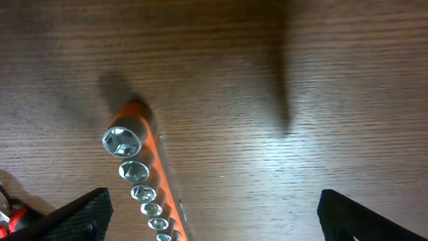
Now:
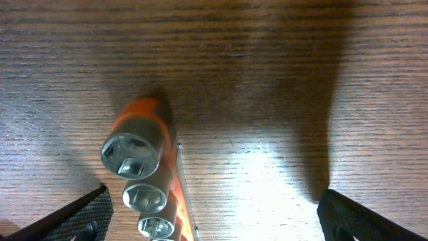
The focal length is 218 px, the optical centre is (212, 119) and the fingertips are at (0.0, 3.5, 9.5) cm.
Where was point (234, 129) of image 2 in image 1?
[200, 123]
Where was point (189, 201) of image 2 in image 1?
[172, 179]
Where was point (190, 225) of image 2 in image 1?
[172, 196]
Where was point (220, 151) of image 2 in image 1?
[191, 139]
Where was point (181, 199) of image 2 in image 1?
[163, 175]
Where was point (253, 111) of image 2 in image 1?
[215, 110]
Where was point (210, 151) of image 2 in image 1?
[184, 140]
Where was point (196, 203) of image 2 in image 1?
[178, 181]
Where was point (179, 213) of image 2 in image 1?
[162, 185]
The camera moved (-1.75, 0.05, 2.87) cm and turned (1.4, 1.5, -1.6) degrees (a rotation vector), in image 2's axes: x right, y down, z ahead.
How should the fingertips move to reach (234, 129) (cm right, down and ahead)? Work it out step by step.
Same point in image 1: (200, 123)
Lens distortion: small
Corrected for the turn = (200, 123) rotated by (-1.4, -1.5, 1.6) degrees = (194, 128)
Parallax in x = 194 - 234 = -40 px
Pixels from centre = 194 - 212 = -18 px
Depth = (focal length * move right - pixels from centre * move ahead) / parallax = (218 * (-1.75) - (-18) * 2.87) / (-40) = (-381.5 - (-51.66)) / (-40) = -329.84 / (-40) = 8.2 cm
Right of the camera = (x - centre x) * depth / focal length = (234 - 212) * 8.2 / 218 = 0.8 cm
Down from the camera = (y - centre y) * depth / focal length = (129 - 119) * 8.2 / 218 = 0.4 cm
Offset = (right, down, depth) - fingertips = (0.8, 0.4, 8.2) - (0.0, 3.5, 9.5) = (0.8, -3.1, -1.3) cm
Between the fingers? no
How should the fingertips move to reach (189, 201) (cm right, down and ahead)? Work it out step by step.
Same point in image 1: (172, 179)
Lens distortion: small
Corrected for the turn = (172, 179) rotated by (-1.4, -1.5, 1.6) degrees = (164, 184)
Parallax in x = 164 - 189 = -25 px
Pixels from centre = 164 - 212 = -48 px
Depth = (focal length * move right - pixels from centre * move ahead) / parallax = (218 * (-1.75) - (-48) * 2.87) / (-25) = (-381.5 - (-137.76)) / (-25) = -243.74 / (-25) = 9.7 cm
Right of the camera = (x - centre x) * depth / focal length = (189 - 212) * 9.7 / 218 = -1.0 cm
Down from the camera = (y - centre y) * depth / focal length = (201 - 119) * 9.7 / 218 = 3.6 cm
Offset = (right, down, depth) - fingertips = (-1.0, 3.6, 9.7) - (0.0, 3.5, 9.5) = (-1.0, 0.1, 0.2) cm
Between the fingers? yes
